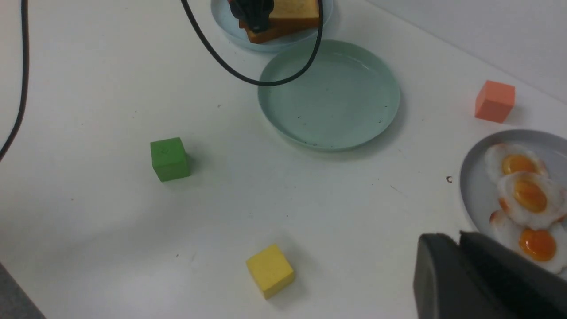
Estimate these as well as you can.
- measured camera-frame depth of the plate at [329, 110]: 53.3 cm
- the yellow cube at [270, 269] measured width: 3.6 cm
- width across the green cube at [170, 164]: 3.8 cm
